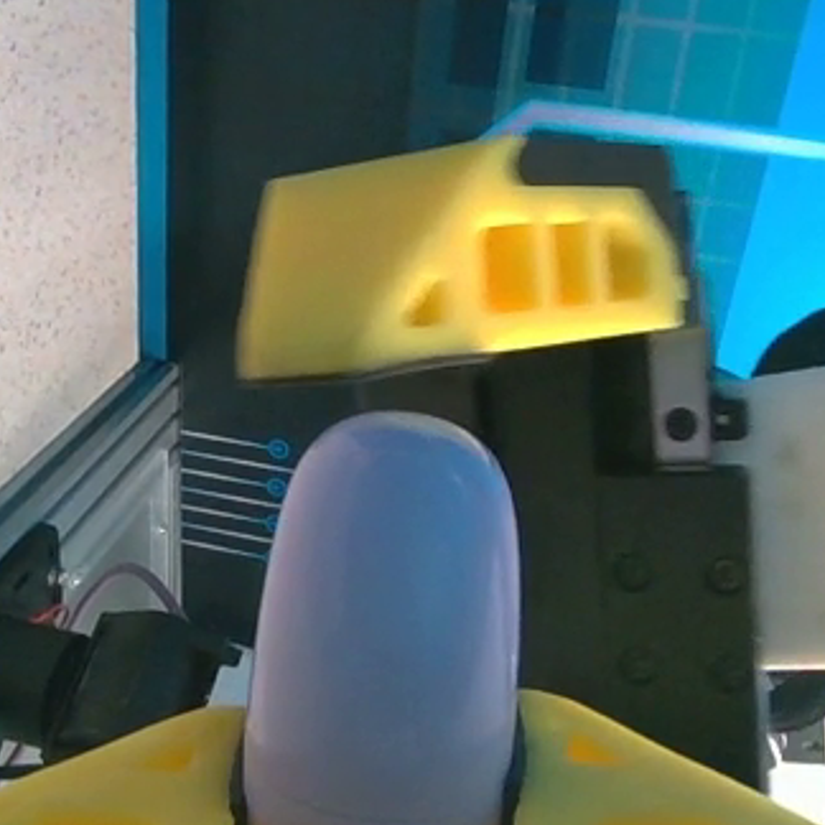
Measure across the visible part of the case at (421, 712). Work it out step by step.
True size ~ 2.0 cm
Edge pixels: (252, 693), (515, 723)
Size in pixels = sqrt((515 - 252)**2 + (723 - 693)**2) = 265 px
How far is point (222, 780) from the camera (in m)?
0.07
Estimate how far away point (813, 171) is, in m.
0.63
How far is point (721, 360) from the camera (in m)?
0.69
